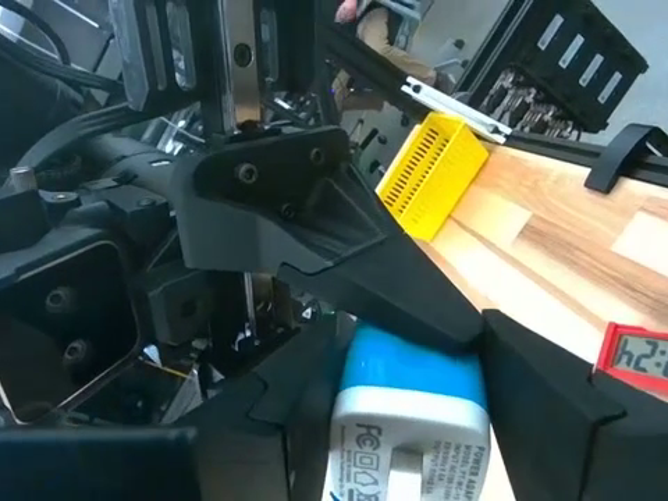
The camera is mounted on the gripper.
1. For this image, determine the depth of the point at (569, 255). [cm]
Maybe 34.1 centimetres.
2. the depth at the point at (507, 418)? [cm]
Depth: 8.7 centimetres.
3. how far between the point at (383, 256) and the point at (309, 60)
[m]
It's about 0.070 metres.
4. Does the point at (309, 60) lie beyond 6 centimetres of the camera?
Yes
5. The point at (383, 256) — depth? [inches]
Its depth is about 4.4 inches.
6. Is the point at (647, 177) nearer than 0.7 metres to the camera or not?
Yes
